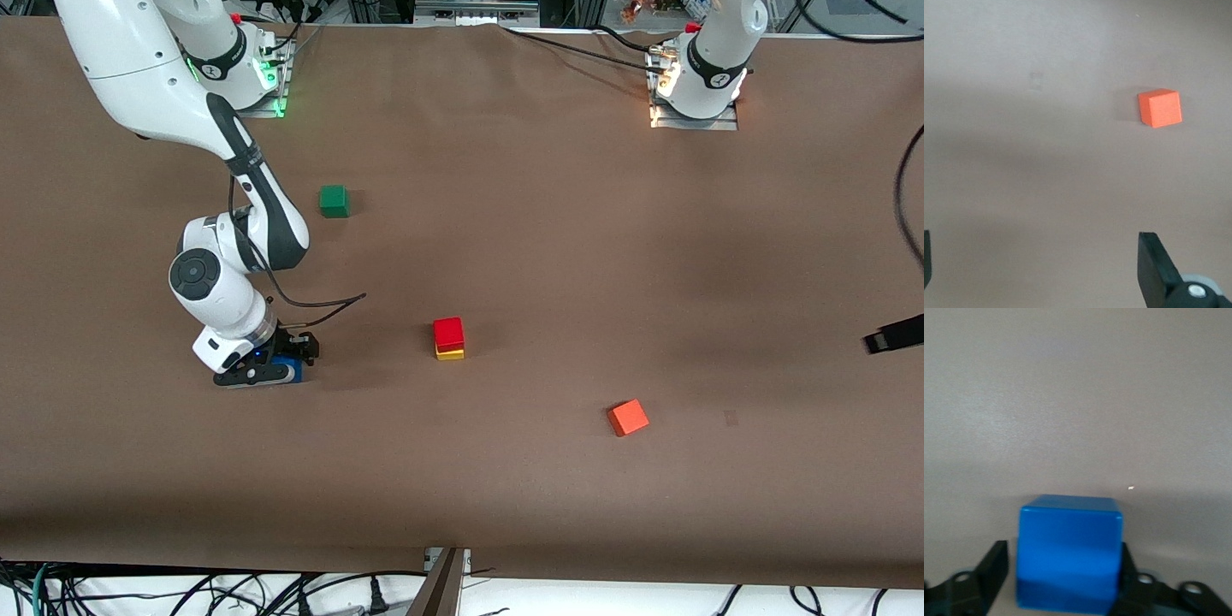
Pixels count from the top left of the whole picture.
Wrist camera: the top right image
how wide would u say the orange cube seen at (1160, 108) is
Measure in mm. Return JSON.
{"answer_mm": 66}
